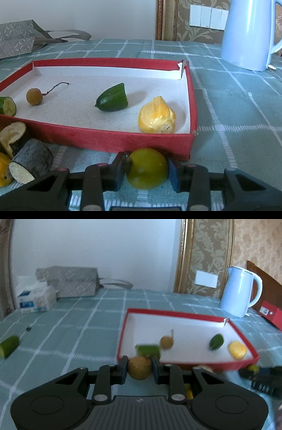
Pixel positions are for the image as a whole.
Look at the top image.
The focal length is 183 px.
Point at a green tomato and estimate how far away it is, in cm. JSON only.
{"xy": [147, 168], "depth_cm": 12.1}
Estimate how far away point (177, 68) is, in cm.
31.1
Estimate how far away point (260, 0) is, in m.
0.33
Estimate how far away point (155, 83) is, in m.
0.31
